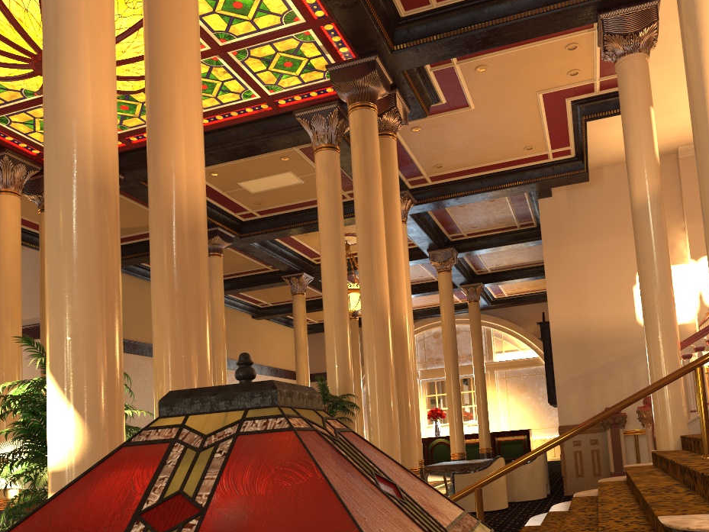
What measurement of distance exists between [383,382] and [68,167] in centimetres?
485

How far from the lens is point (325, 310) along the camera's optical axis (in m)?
9.00

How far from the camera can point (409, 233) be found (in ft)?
49.5

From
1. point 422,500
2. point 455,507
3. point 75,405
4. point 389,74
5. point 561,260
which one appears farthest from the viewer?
point 561,260

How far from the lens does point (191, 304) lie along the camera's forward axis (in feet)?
13.4

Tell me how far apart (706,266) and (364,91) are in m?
7.44

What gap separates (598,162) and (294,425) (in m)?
13.7

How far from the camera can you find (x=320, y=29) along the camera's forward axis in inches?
332

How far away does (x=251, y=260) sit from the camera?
1743cm

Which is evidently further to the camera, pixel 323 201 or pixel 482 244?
pixel 482 244

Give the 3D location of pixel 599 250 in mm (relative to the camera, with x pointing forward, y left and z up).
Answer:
(12881, -4756, 300)

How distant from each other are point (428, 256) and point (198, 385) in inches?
526

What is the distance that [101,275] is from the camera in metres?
3.38

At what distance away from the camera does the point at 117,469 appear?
418 millimetres

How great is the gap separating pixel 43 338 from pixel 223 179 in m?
4.10

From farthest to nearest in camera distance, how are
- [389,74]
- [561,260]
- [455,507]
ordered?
[561,260], [389,74], [455,507]

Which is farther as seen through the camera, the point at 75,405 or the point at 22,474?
the point at 22,474

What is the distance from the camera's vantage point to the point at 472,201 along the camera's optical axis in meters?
13.5

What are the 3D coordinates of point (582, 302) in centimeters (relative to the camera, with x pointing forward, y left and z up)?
(1275, -444, -70)

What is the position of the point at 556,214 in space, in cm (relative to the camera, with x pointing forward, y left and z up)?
(1335, -401, 102)

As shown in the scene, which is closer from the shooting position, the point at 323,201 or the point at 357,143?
the point at 357,143

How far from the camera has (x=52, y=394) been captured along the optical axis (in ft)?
10.5

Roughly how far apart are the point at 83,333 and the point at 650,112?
21.9ft
